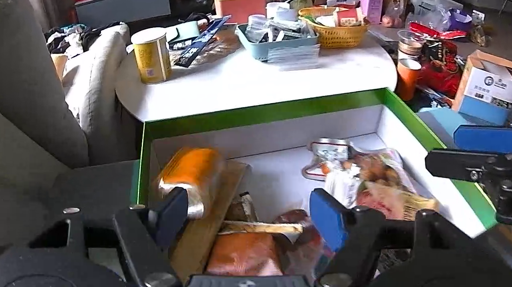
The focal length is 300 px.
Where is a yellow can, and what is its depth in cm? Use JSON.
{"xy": [151, 56], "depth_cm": 66.2}
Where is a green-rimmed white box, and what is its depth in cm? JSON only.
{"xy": [263, 108], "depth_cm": 30.8}
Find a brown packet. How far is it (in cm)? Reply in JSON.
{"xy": [243, 252], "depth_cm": 20.3}
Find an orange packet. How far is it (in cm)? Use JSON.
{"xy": [191, 172], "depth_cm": 23.8}
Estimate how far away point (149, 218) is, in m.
0.097
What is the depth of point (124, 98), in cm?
65.2
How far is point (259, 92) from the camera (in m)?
0.637
